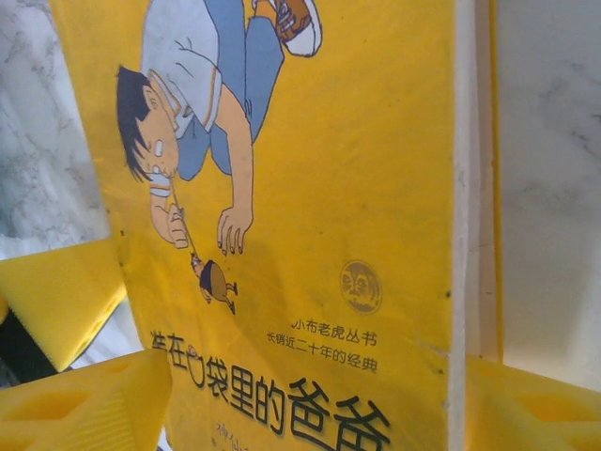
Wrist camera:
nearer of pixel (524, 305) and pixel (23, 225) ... Pixel (524, 305).
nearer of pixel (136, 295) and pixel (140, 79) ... Pixel (140, 79).
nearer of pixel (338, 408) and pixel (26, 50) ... Pixel (338, 408).
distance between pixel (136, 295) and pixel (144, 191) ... 5.2 cm.
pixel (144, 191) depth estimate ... 12.6 cm.
